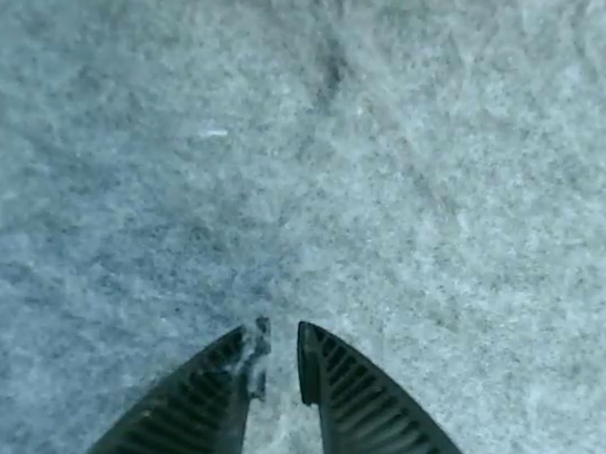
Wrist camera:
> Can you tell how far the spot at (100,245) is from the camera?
12.6 cm
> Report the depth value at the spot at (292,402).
12.8 cm
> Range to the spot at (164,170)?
13.0 cm
